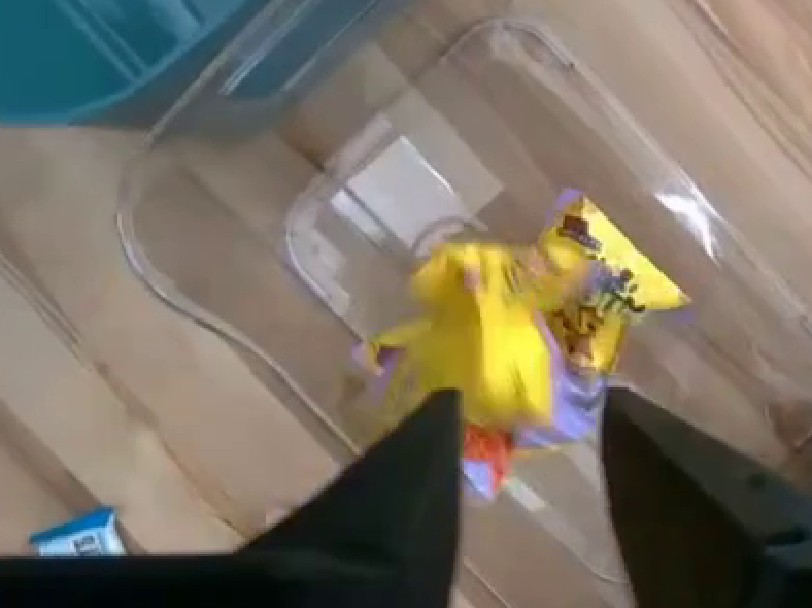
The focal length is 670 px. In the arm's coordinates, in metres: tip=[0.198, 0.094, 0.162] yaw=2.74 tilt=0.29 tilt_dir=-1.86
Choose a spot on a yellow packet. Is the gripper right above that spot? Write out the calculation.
Yellow packet: pixel (485, 343)
Going straight down, the gripper lands at: (519, 327)
Error right in the picture ≈ -0.012 m
Error up in the picture ≈ -0.005 m
Picture right, in the arm's axes = (cos(yaw), sin(yaw)) = (cos(2.74), sin(2.74)) = (-0.920, 0.391)
Picture up, in the arm's axes = (-sin(yaw), cos(yaw)) = (-0.391, -0.920)
Move = error right × picture right + error up × picture up = -0.012 × (-0.920, 0.391) + (-0.005) × (-0.391, -0.920) = (0.013, 0.000) m
New position = tip + move = (0.198, 0.094) + (0.013, 0.000) = (0.211, 0.094) m
Length of the move = √(0.013² + 0.000²) = 0.013 m
Lined up (within 0.02 m)? 0.013 < 0.02, so yes
